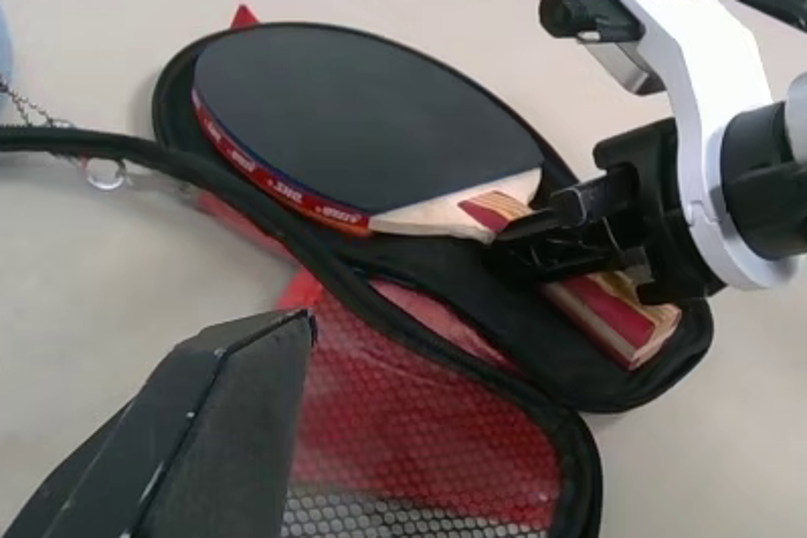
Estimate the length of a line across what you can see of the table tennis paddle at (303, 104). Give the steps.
True size ≈ 15.0 cm
Edge pixels: (200, 53), (482, 194)
Size in pixels = sqrt((482 - 200)^2 + (194 - 53)^2) = 315 px
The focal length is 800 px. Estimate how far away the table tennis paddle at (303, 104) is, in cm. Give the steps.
Depth = focal length * true size / size in pixels = 800 * 15.0 / 315 = 38.1 cm
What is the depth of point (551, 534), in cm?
23.5
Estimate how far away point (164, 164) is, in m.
0.308
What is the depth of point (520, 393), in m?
0.271
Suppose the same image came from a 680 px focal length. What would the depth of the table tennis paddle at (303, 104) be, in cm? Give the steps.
Depth = focal length * true size / size in pixels = 680 * 15.0 / 315 = 32.4 cm
